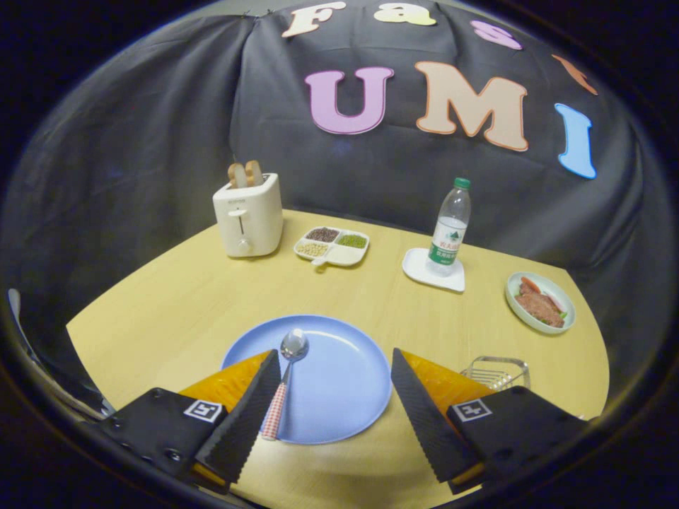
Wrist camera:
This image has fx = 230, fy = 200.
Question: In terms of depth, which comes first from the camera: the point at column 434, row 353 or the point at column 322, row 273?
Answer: The point at column 434, row 353

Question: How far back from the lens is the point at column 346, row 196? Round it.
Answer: Approximately 0.74 meters

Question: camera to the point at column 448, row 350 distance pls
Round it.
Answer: Approximately 0.30 meters

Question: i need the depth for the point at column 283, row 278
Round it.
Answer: Approximately 0.45 meters

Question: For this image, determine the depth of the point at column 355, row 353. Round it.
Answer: Approximately 0.29 meters

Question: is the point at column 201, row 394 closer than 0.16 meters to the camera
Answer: Yep

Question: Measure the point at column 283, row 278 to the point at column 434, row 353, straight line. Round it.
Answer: Approximately 0.32 meters

